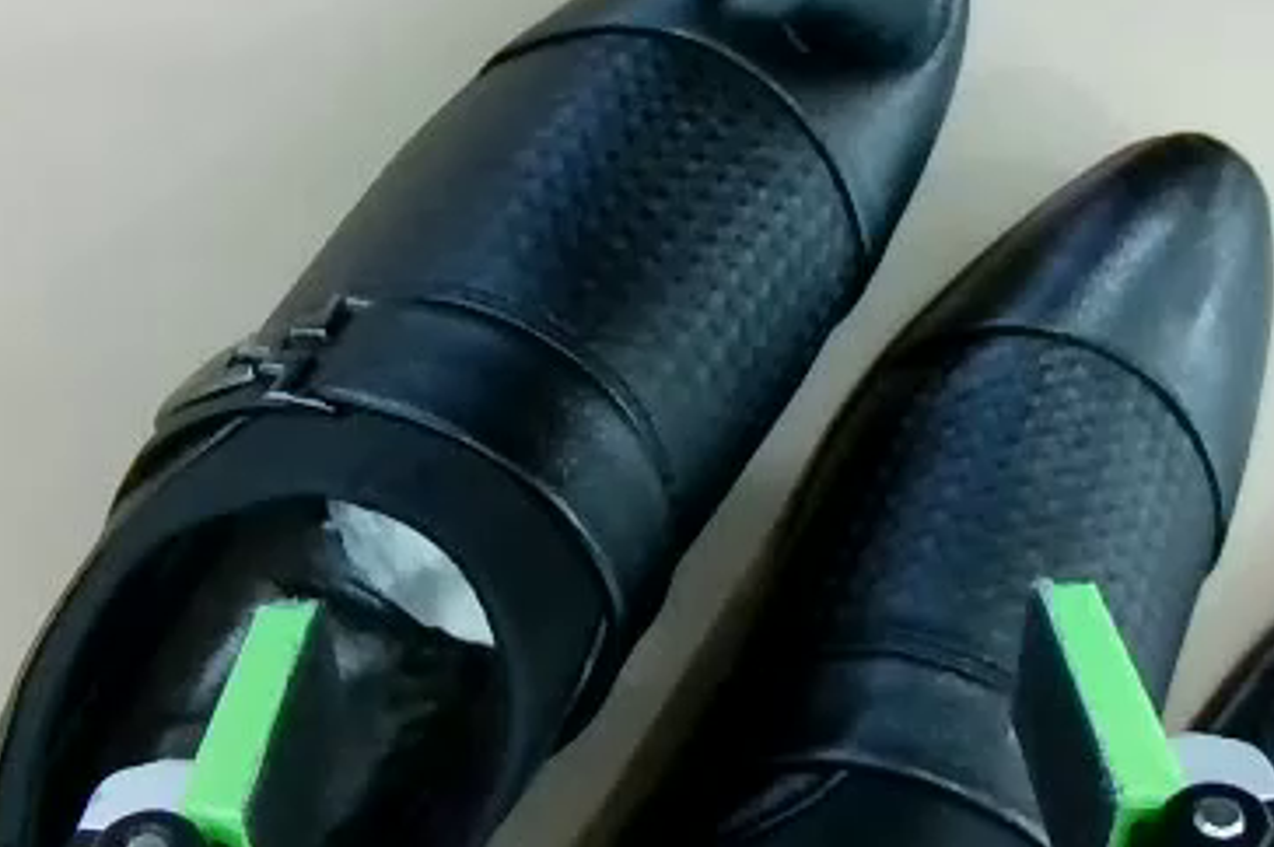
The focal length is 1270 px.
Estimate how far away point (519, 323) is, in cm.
18.9
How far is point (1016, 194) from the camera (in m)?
0.280
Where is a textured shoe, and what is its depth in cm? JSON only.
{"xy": [470, 446], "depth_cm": 17.2}
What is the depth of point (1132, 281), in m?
0.237
